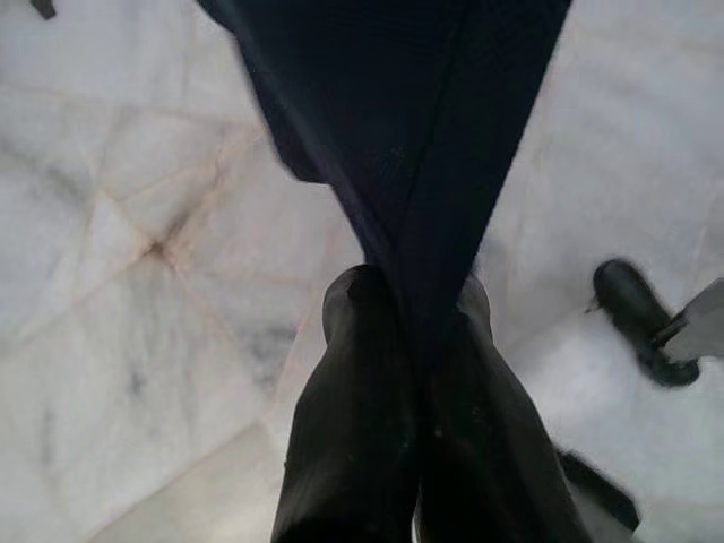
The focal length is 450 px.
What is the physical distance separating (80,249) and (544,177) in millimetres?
735

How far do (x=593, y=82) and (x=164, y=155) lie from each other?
673mm

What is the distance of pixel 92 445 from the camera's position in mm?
707

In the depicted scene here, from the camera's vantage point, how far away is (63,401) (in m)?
0.71

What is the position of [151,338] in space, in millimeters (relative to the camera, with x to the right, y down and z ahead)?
(-337, 100, 704)

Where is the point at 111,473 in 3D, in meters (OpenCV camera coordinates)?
(-0.400, 0.311, 0.702)

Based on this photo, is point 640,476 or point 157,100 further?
point 157,100

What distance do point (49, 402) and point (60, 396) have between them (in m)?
0.02

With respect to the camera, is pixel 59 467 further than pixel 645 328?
Yes

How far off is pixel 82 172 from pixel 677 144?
0.92 metres

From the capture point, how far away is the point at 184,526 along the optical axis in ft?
2.26

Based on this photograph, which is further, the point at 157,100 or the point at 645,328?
the point at 157,100

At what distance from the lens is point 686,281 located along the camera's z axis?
64.2 cm

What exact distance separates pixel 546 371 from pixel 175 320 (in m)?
0.56

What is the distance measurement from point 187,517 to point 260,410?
203 mm

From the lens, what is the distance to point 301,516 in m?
0.08

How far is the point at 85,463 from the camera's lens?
70.6 centimetres

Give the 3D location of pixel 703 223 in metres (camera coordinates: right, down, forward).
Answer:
(0.482, -0.074, 0.647)

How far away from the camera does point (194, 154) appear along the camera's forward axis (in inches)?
28.15

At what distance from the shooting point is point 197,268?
0.70 meters

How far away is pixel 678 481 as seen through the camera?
24.86 inches
